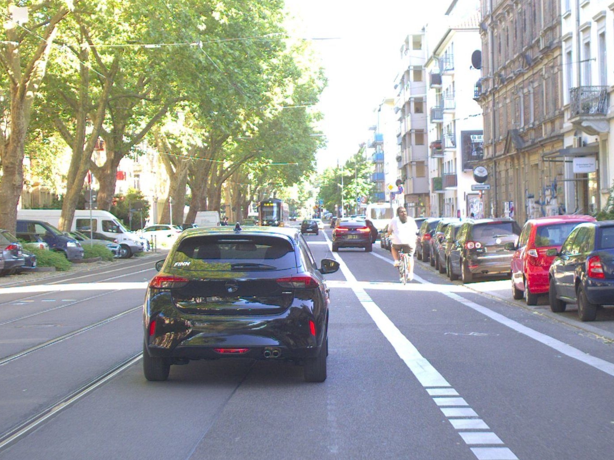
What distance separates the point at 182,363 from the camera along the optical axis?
43.7 ft

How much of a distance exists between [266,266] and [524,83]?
64260 millimetres

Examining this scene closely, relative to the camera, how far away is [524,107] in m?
76.7

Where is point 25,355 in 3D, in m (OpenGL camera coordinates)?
(-3.31, -1.46, -17.95)

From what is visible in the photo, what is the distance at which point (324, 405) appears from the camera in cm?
1269

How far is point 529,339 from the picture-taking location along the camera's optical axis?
775 inches

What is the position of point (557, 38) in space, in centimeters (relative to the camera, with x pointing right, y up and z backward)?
(1056, 803, -6445)

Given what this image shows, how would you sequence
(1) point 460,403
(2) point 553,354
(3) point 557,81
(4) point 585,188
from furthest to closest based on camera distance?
(3) point 557,81, (4) point 585,188, (2) point 553,354, (1) point 460,403

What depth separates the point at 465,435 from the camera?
1084 cm

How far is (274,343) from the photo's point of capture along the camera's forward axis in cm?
1325

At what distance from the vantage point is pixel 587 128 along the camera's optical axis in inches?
2114

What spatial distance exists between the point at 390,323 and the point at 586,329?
9.97 ft

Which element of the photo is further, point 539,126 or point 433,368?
point 539,126

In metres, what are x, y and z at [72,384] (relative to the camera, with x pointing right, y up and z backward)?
(-2.20, -1.45, -14.35)

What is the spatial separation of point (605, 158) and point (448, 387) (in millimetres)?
41406

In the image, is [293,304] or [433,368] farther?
[433,368]

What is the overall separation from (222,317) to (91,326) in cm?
1007

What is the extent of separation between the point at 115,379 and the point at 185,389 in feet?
4.01

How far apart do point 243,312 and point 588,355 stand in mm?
5674

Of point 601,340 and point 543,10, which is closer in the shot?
point 601,340

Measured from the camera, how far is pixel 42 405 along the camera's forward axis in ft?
41.8

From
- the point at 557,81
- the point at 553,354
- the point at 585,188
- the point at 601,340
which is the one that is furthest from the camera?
the point at 557,81

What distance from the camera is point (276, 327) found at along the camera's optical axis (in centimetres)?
1327
